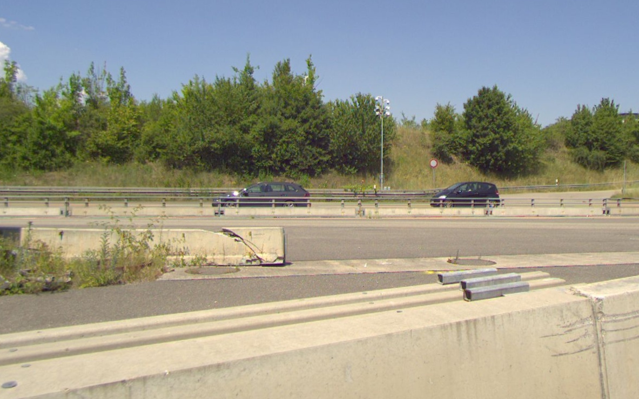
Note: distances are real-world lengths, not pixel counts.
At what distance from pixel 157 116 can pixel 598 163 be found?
49.2m

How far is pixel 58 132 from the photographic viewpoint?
1730 inches

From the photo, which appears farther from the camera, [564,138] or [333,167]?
[564,138]

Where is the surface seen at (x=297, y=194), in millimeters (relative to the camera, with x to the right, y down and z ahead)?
(-933, -237, 22891)

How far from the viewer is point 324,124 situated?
152ft

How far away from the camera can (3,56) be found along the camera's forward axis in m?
46.4

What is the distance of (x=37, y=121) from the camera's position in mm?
42470

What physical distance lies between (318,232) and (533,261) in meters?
5.59

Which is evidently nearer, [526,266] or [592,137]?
[526,266]

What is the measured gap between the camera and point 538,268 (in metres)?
7.67

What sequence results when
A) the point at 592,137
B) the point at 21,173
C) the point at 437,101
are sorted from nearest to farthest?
the point at 21,173, the point at 437,101, the point at 592,137

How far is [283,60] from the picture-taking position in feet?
159

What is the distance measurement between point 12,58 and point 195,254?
47.8m

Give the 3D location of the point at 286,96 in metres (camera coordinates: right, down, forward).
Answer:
(-3.07, -9.25, 49.11)

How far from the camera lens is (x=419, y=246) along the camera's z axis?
1006 cm

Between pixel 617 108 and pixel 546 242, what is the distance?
65.4 meters

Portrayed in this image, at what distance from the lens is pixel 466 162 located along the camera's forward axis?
57.6 m

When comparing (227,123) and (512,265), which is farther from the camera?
(227,123)

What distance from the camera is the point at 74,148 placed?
44359 mm

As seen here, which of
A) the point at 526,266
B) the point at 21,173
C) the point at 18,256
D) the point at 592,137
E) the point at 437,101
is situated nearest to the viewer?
the point at 18,256

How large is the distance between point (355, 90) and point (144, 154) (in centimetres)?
1884

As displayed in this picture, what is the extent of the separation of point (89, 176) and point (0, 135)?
8.11 metres

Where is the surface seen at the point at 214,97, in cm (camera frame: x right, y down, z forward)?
(-875, -827, 4460)
